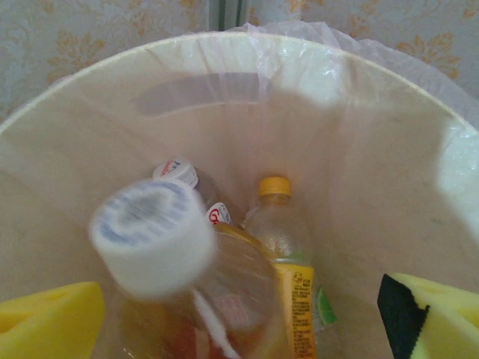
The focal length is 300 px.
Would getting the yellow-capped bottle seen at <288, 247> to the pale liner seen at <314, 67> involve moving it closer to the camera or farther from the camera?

closer

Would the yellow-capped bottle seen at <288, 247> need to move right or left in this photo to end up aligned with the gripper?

left

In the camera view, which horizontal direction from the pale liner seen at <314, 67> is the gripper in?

left

